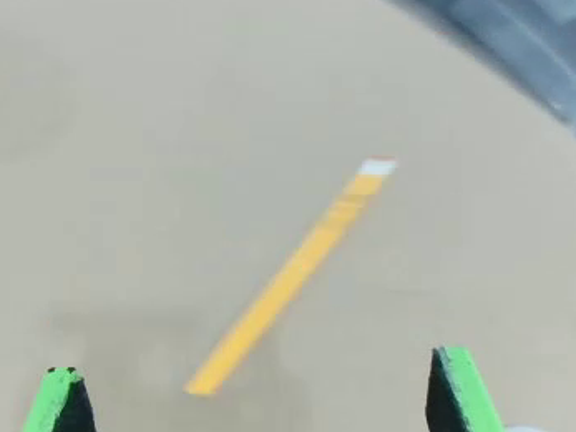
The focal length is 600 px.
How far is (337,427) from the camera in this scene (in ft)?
1.14

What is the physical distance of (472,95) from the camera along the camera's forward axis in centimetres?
43.1

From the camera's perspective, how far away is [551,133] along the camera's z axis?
45.2 cm

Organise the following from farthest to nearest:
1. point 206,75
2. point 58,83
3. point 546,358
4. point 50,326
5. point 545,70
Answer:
point 545,70 → point 546,358 → point 206,75 → point 58,83 → point 50,326

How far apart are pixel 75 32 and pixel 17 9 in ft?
0.14

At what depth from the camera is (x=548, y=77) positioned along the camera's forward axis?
5.270 feet

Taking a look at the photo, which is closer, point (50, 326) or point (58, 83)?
point (50, 326)

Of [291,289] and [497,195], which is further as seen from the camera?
[497,195]

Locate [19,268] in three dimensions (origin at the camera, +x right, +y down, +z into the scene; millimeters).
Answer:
(-147, 28, 306)

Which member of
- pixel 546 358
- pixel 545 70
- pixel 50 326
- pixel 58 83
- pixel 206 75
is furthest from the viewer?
pixel 545 70

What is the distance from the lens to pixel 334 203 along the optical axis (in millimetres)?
375

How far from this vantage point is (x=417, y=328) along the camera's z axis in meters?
0.38

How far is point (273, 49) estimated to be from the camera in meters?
0.38

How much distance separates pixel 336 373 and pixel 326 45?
214mm

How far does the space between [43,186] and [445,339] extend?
268 mm

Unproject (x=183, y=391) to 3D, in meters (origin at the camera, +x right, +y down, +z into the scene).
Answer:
(-0.058, 0.098, 0.322)

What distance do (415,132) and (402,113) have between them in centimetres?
1.5

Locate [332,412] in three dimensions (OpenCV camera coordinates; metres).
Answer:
(0.028, 0.118, 0.348)

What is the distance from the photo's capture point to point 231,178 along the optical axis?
357 millimetres

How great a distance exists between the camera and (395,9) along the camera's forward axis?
1.391ft

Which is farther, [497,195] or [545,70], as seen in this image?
[545,70]

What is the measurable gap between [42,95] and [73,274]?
0.355 ft

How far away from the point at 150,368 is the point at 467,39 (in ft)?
5.21
